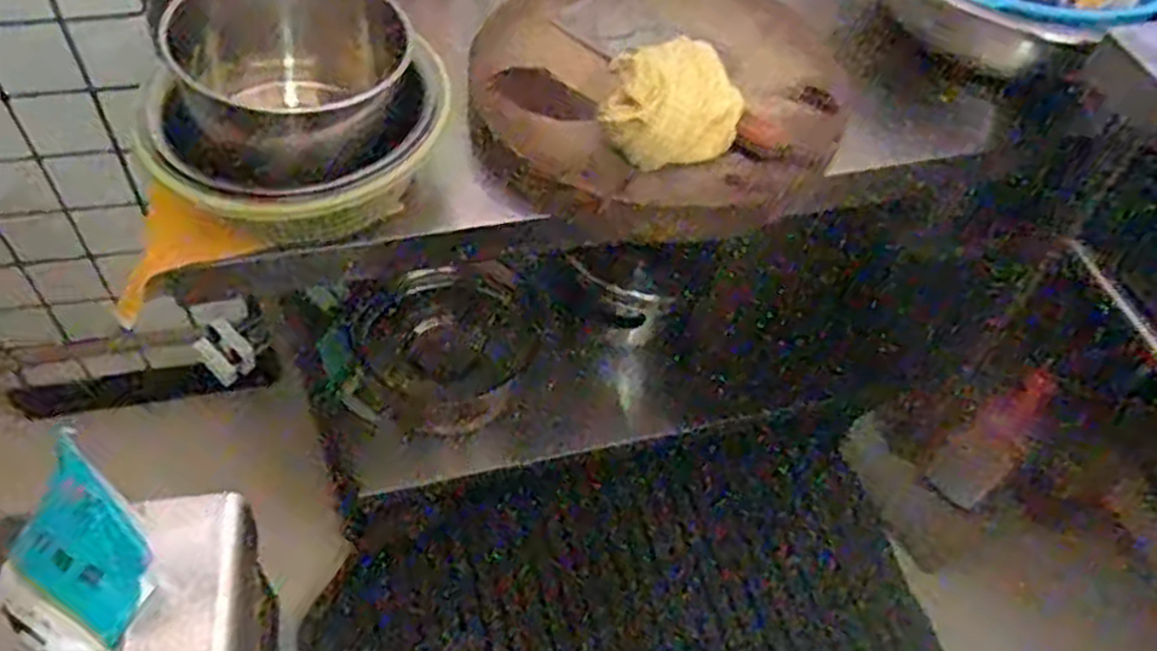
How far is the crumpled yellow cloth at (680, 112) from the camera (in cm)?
78.0
